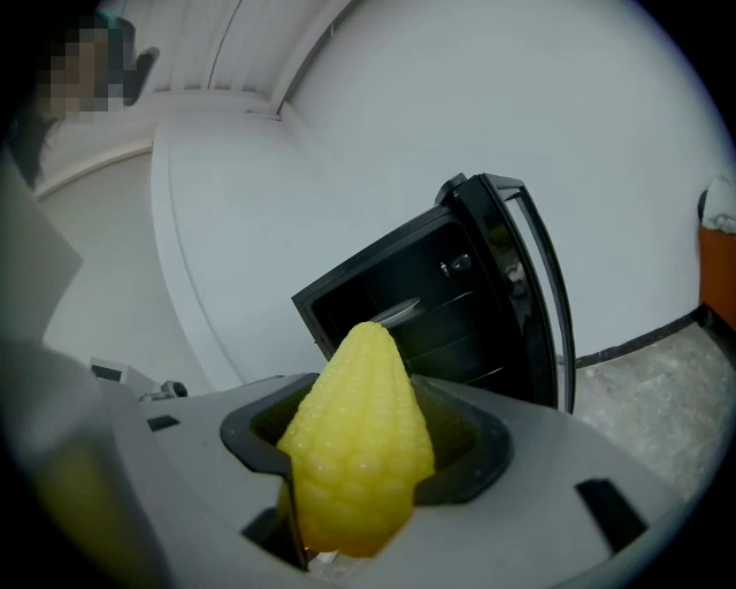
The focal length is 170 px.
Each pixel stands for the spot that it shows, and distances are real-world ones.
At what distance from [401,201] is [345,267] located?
724mm

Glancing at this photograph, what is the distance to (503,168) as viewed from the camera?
0.526 metres

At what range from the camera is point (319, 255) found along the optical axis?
0.894 meters

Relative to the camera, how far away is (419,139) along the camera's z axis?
0.665 m

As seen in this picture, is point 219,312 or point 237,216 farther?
point 237,216

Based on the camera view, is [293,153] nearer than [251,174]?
No

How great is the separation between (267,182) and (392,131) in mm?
743

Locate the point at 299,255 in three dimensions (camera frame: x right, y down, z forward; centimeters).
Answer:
(-34.6, -18.2, 82.3)

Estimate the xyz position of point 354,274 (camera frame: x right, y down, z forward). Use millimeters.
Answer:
(-25, -32, 308)

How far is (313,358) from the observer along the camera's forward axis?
2.339ft

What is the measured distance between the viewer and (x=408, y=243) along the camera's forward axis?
272 mm

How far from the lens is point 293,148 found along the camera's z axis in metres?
1.020

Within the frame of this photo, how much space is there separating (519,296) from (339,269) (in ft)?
0.955

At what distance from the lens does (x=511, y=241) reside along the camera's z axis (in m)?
0.180

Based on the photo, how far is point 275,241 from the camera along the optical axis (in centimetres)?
76.4

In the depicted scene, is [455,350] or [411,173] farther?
[411,173]

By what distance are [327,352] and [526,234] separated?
59.7cm
